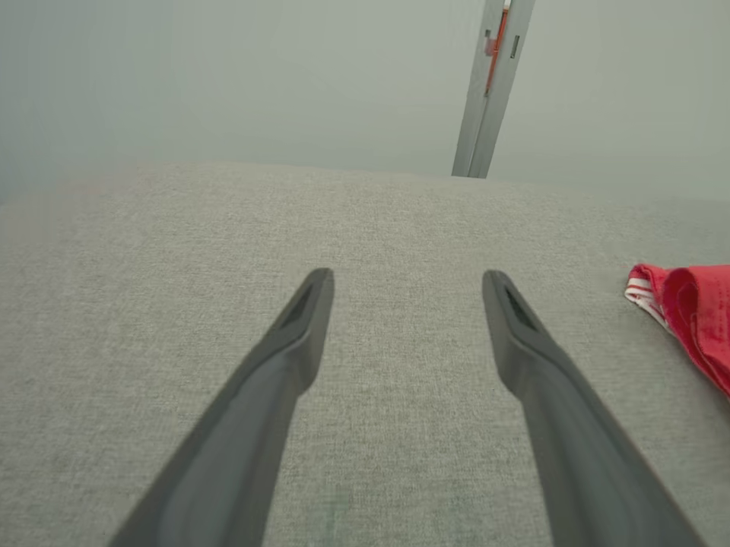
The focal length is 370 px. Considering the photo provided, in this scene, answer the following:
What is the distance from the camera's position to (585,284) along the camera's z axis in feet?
0.858

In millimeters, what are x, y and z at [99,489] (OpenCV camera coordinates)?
(-109, 90, 158)

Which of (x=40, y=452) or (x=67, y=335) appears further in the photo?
(x=67, y=335)

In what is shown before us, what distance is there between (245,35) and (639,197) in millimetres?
637

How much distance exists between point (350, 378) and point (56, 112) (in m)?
0.820

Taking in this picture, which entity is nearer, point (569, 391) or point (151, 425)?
point (569, 391)

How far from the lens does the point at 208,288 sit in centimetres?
24.7

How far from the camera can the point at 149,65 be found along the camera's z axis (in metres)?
0.630

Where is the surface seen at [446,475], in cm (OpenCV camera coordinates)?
(3.7, 9.1, 16.4)

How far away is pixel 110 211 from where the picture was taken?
1.059ft

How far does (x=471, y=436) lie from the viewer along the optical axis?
0.176 metres

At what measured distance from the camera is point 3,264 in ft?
0.879

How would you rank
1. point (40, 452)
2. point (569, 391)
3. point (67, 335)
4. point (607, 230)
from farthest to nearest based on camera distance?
point (607, 230)
point (67, 335)
point (40, 452)
point (569, 391)

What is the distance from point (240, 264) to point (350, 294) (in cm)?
8.3

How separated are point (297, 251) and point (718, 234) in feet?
1.390

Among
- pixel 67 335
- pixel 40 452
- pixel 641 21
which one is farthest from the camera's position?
pixel 641 21

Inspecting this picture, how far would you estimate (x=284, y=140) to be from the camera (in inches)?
27.69

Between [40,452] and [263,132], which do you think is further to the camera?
[263,132]

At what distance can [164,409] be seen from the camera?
0.184m

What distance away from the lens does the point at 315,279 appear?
0.097 meters

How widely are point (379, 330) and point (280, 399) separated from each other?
0.153 metres

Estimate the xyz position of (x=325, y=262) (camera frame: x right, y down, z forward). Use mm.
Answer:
(-28, -9, 270)

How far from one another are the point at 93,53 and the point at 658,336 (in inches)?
34.13
